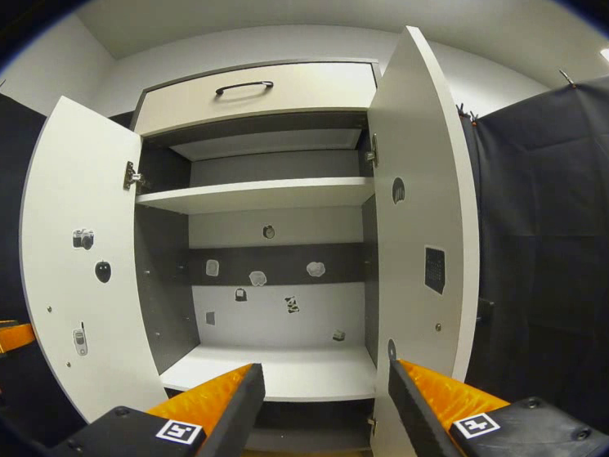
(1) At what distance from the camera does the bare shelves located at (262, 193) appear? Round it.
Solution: 0.47 metres
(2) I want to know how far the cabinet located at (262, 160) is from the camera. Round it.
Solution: 0.73 metres
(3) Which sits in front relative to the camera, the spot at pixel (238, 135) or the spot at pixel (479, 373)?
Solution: the spot at pixel (238, 135)
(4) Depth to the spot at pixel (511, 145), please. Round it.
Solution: 0.84 metres
